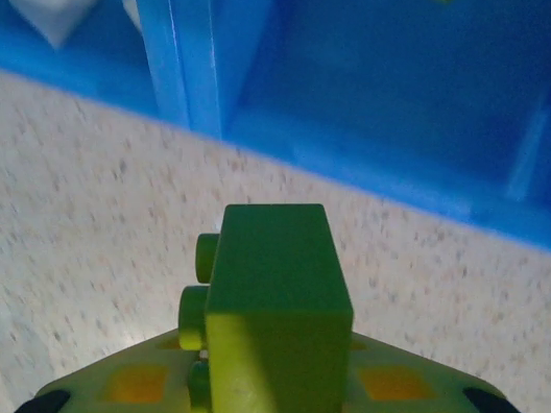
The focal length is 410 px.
Compute the norm of the vector from the surface at (x=284, y=392) to the lime green brick at (x=272, y=306). [m] Leave out the unit. 0.015
Please compare the surface at (x=213, y=126) and the surface at (x=241, y=323) and say which is nearer to the camera. surface at (x=241, y=323)
Estimate depth: the lime green brick at (x=272, y=306). [m] Leave out the unit. 0.062
What distance separates the surface at (x=57, y=243) from the camera? [m] Leave out the unit. 0.225
Between the surface at (x=272, y=53) and the surface at (x=284, y=392), what's closest to the camera? surface at (x=284, y=392)
how far away is the surface at (x=57, y=243) from the surface at (x=492, y=265)
[m] Leave out the unit. 0.230
dist the surface at (x=241, y=323) to the surface at (x=272, y=53)? [m] Leave out the unit. 0.166
